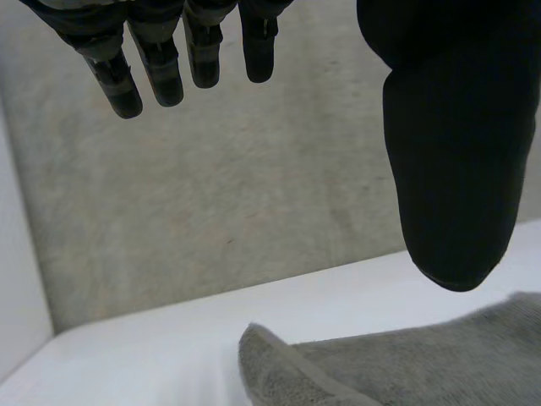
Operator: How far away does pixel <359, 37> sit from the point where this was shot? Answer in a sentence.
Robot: That's 69.8 cm.
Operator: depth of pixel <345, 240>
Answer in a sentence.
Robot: It's 71.1 cm away.
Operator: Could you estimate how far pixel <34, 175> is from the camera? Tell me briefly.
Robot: 61.6 cm.
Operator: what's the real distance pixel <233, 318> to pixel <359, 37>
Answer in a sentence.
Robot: They're about 61.4 cm apart.
